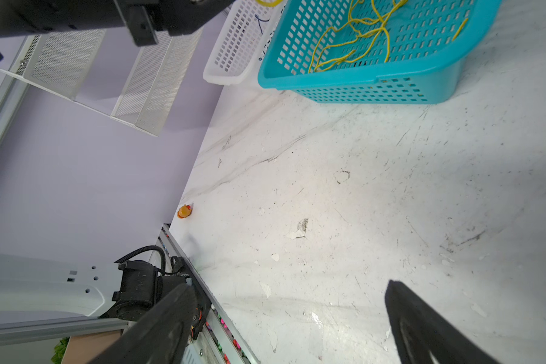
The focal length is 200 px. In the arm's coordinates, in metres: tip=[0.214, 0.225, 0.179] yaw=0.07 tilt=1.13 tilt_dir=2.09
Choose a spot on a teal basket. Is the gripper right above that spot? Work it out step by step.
Teal basket: pixel (346, 81)
Spot straight below the gripper: (397, 290)
Offset right in the picture ≈ 0.027 m, ignoring height (the point only appears left of the landing spot because of the viewpoint)
Offset up in the picture ≈ 0.160 m
Picture right, in the arm's axes = (cos(yaw), sin(yaw)) = (cos(0.07), sin(0.07)) = (0.998, 0.070)
Picture up, in the arm's axes = (-sin(yaw), cos(yaw)) = (-0.070, 0.998)
Move = offset right × picture right + offset up × picture up = 0.027 × (0.998, 0.070) + 0.160 × (-0.070, 0.998) = (0.016, 0.162) m
New position = tip + move = (0.214, 0.225) + (0.016, 0.162) = (0.230, 0.387) m
Distance to move = √(0.016² + 0.162²) = 0.163 m
Lined up (within 0.02 m)? 0.163 ≥ 0.02, so no
